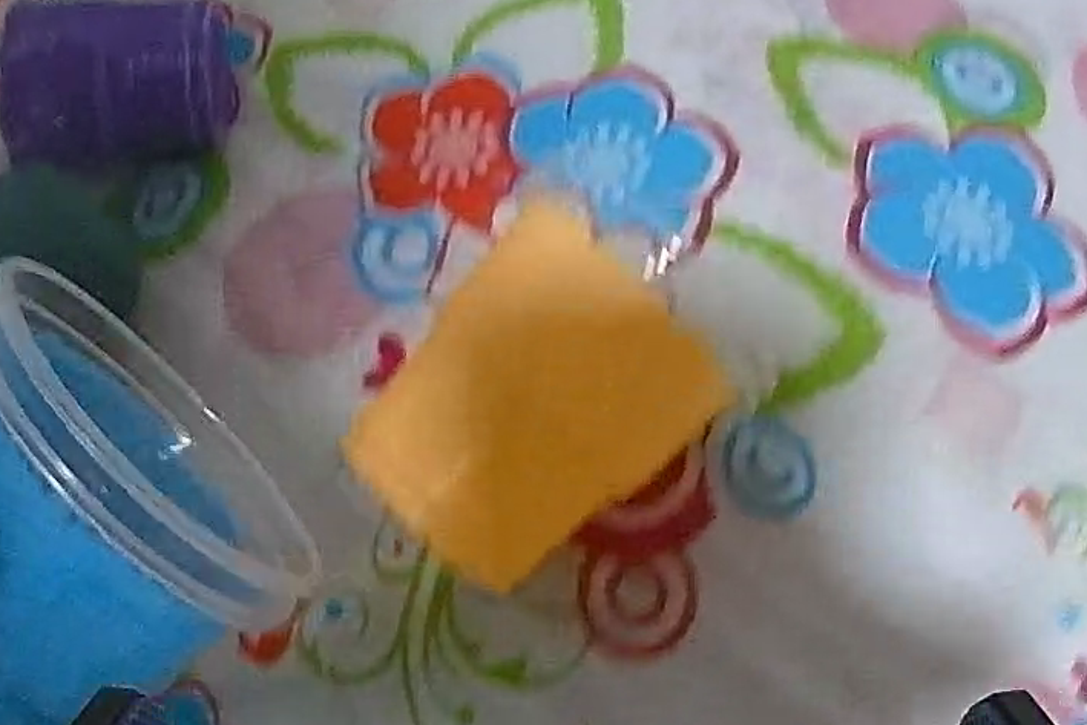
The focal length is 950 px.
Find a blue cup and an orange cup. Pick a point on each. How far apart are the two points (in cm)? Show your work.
Blue cup: pixel (32, 544), depth: about 11.6 cm
Orange cup: pixel (540, 408), depth: about 19.3 cm
Difference in the image plane: about 7.2 cm
Depth difference = 19.3 - 11.6 = 7.7 cm
Straight-line distance = sqrt(difference in the image plane^2 + depth difference^2) = sqrt(7.2^2 + 7.7^2) = 10.5 cm
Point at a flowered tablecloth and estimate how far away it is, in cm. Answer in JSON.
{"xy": [876, 685], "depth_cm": 21.4}
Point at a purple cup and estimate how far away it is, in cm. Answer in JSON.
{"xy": [115, 80], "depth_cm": 25.9}
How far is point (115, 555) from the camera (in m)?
0.118
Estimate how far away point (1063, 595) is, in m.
0.217
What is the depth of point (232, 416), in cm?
26.0
